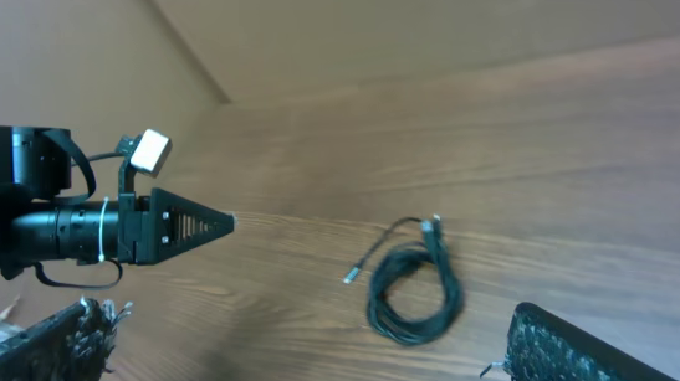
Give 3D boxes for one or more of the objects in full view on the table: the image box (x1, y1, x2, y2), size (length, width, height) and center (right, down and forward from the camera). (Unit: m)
1. coiled black cable: [344, 216, 462, 346]; [0.164, 0.129, 0.055]; [0.096, 0.111, 0.528] m

